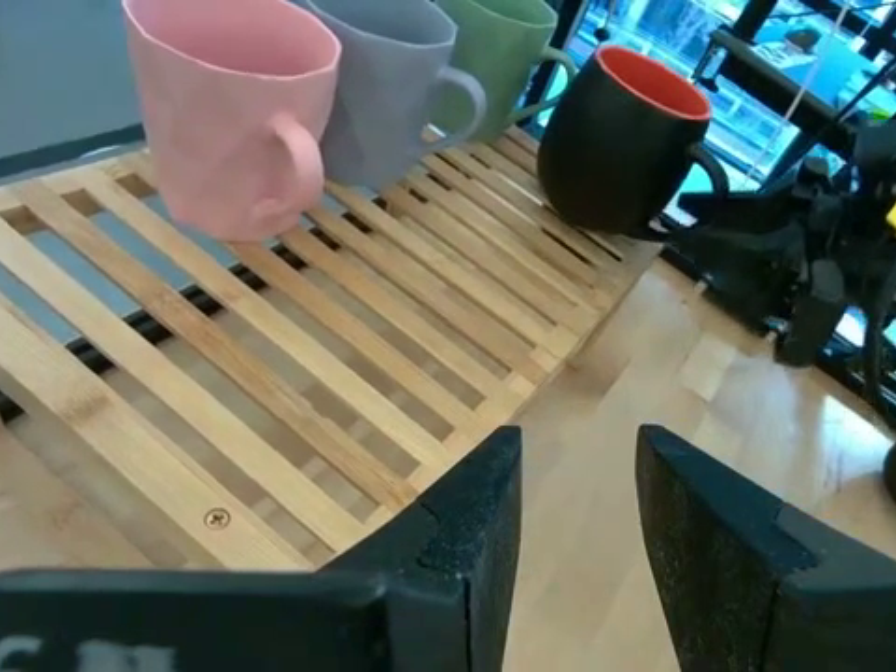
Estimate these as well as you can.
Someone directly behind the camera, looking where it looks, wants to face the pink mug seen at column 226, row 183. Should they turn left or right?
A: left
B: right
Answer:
A
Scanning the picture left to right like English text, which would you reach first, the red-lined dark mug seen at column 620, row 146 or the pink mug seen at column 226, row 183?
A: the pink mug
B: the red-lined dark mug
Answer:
A
